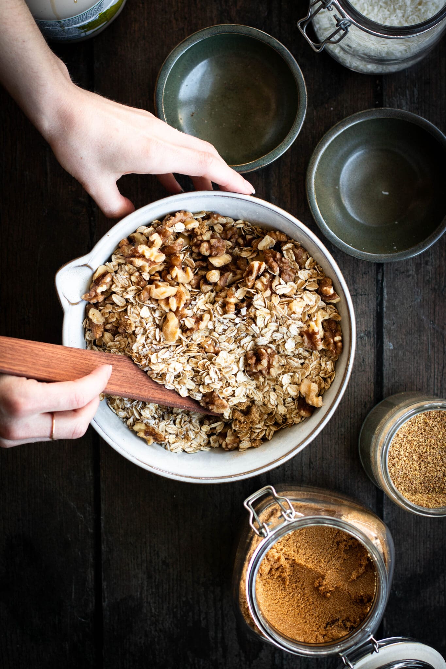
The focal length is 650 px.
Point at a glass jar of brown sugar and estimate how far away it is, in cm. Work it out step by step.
Position in the image: (311, 570)
Opposite edges: (283, 485), (345, 660)
Size in pixels = √((345 - 283)² + (660 - 485)²) = 186 px
Actual size ≈ 15.9 cm
Distance = focal length · actual size / size in pixels = 650 · 15.9 / 186 = 55.6 cm
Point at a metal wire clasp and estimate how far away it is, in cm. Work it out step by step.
Position in the image: (255, 516)
Opposite edges: (249, 517), (289, 500)
Size in pixels = √((289 - 249)² + (517 - 500)²) = 43 px
Actual size ≈ 3.5 cm
Distance = focal length · actual size / size in pixels = 650 · 3.5 / 43 = 52.9 cm
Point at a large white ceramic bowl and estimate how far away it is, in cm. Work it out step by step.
Position in the image: (214, 457)
Opposite edges: (172, 197), (240, 478)
Size in pixels = √((240 - 172)² + (478 - 197)²) = 289 px
Actual size ≈ 23.2 cm
Distance = focal length · actual size / size in pixels = 650 · 23.2 / 289 = 52.2 cm
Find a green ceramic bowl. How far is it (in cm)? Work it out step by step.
Position in the image: (234, 93)
Opposite edges: (168, 56), (298, 132)
Size in pixels = √((298 - 168)² + (132 - 56)²) = 151 px
Actual size ≈ 13.6 cm
Distance = focal length · actual size / size in pixels = 650 · 13.6 / 151 = 58.5 cm
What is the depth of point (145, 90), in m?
0.59
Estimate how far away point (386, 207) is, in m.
0.59
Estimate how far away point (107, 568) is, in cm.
61.6
